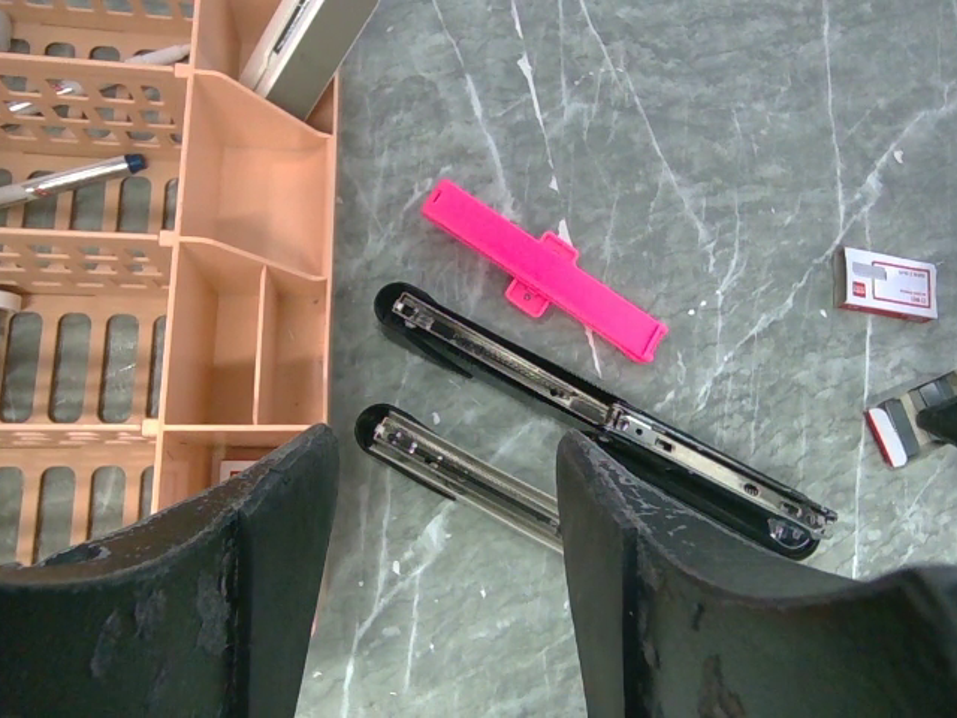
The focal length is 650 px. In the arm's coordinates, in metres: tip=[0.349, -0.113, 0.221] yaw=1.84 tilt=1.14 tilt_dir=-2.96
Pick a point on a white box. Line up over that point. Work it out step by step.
White box: pixel (885, 284)
Going straight down, the gripper lands at: (392, 487)
Gap right in the image ≈ 0.314 m
Gap up in the image ≈ 0.133 m
Image right, in the arm's axes = (cos(yaw), sin(yaw)) = (cos(1.84), sin(1.84)) = (-0.266, 0.964)
Image up, in the arm's axes = (-sin(yaw), cos(yaw)) = (-0.964, -0.266)
Move = gap right × image right + gap up × image up = 0.314 × (-0.266, 0.964) + 0.133 × (-0.964, -0.266) = (-0.212, 0.267) m
New position = tip + move = (0.349, -0.113) + (-0.212, 0.267) = (0.137, 0.154) m
Distance to move = √((-0.212)² + 0.267²) = 0.341 m
Lined up before the move (within 0.02 m)? 0.341 ≥ 0.02, so no
